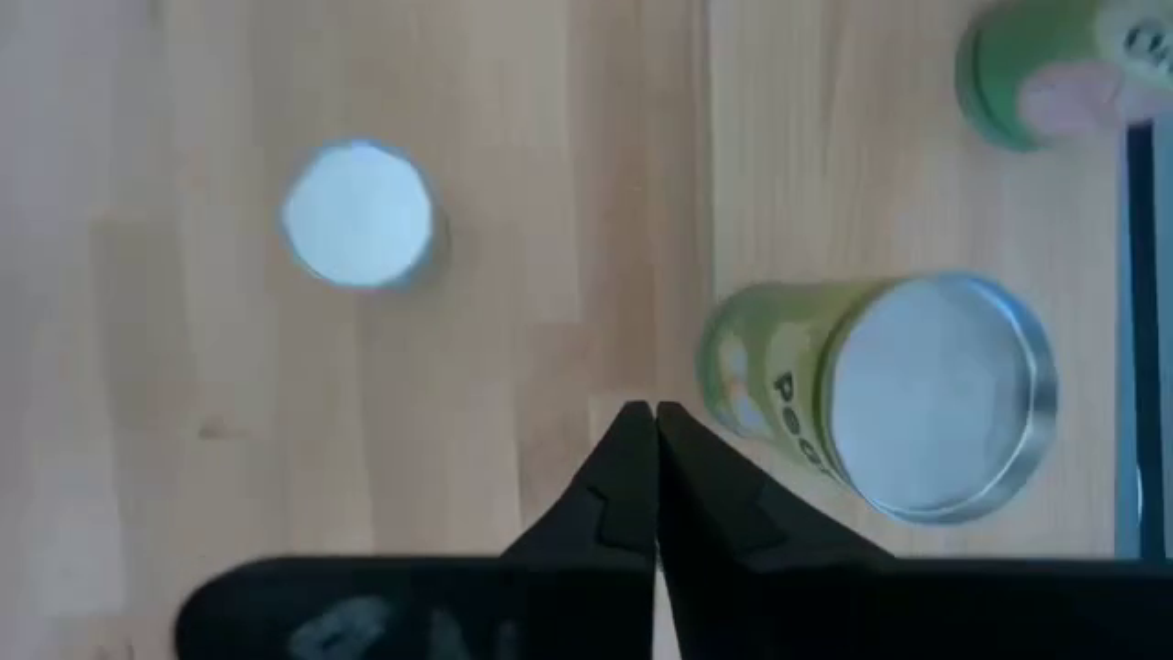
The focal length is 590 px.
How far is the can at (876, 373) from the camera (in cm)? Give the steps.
True span ~ 6.2 cm
Opposite edges: (872, 281), (884, 511)
Span in the image = sqrt((884 - 872)**2 + (511 - 281)**2) = 230 px
Distance from the camera = focal length * true span / span in the image = 590 * 6.2 / 230 = 15.9 cm
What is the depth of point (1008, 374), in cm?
16.1
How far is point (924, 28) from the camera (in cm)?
25.7
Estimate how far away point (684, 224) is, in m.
0.396
